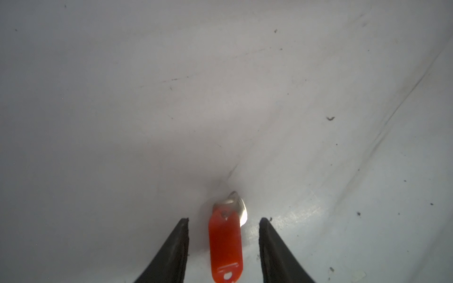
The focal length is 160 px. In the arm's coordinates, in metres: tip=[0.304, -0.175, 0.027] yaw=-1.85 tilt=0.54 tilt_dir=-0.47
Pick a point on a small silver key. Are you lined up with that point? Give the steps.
Small silver key: at (235, 208)
Spot straight below the gripper: (220, 218)
Gap right in the image ≈ 0.011 m
Gap up in the image ≈ 0.004 m
Image right, in the arm's axes = (cos(yaw), sin(yaw)) = (cos(-1.85), sin(-1.85)) = (-0.276, -0.961)
Image up, in the arm's axes = (-sin(yaw), cos(yaw)) = (0.961, -0.276)
Move = gap right · image right + gap up · image up = 0.011 · (-0.276, -0.961) + 0.004 · (0.961, -0.276) = (0.001, -0.012) m
Goal = tip + move = (0.304, -0.175) + (0.001, -0.012) = (0.305, -0.187) m
Length of the move = √(0.001² + (-0.012)²) = 0.012 m
Lined up (within 0.02 m)? 0.012 < 0.02, so yes
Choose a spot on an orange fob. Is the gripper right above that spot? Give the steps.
Orange fob: at (225, 245)
Spot straight below the gripper: (220, 218)
Gap right in the image ≈ 0.003 m
Gap up in the image ≈ -0.016 m
Image right, in the arm's axes = (cos(yaw), sin(yaw)) = (cos(-1.85), sin(-1.85)) = (-0.276, -0.961)
Image up, in the arm's axes = (-sin(yaw), cos(yaw)) = (0.961, -0.276)
Move = gap right · image right + gap up · image up = 0.003 · (-0.276, -0.961) + (-0.016) · (0.961, -0.276) = (-0.016, 0.002) m
Goal = tip + move = (0.304, -0.175) + (-0.016, 0.002) = (0.288, -0.173) m
Length of the move = √((-0.016)² + 0.002²) = 0.016 m
Lined up (within 0.02 m)? 0.016 < 0.02, so yes
